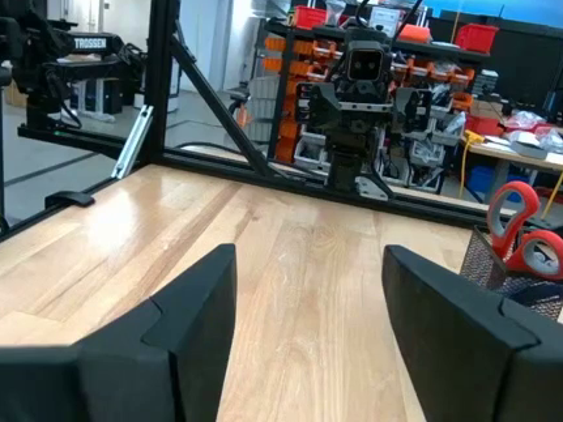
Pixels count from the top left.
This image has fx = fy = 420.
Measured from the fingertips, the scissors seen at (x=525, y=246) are 29.5 centimeters away.
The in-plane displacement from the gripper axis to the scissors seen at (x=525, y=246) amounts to 19.3 centimeters right and 10.3 centimeters down.
